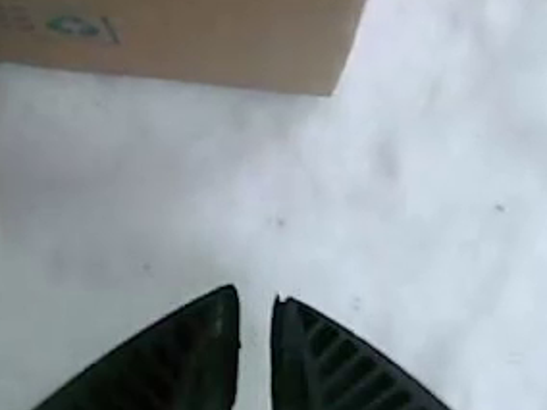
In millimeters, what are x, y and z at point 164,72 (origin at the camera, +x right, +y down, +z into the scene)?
(-19, -23, 150)

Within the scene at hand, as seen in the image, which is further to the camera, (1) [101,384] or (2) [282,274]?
(2) [282,274]

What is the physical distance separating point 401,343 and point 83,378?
5.9 cm

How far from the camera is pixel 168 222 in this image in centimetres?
15.4

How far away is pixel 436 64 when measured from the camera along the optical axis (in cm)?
15.7

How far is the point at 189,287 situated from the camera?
15.2cm

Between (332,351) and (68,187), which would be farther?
(68,187)

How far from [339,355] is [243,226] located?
1.58 inches

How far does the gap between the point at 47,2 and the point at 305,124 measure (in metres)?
0.054

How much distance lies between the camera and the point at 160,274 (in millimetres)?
152

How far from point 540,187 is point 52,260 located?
0.087 metres

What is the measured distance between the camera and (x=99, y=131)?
157 millimetres

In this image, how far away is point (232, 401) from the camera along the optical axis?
0.132 m

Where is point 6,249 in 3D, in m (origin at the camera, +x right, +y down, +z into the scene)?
(-0.047, 0.008, 0.154)

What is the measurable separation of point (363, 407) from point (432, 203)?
5.4cm

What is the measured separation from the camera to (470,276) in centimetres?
15.0

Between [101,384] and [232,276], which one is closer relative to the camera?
[101,384]

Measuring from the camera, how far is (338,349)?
0.121m

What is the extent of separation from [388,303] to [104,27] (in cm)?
6.6

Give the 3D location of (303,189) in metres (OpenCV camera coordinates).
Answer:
(0.005, -0.003, 0.154)

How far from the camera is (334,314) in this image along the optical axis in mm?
150
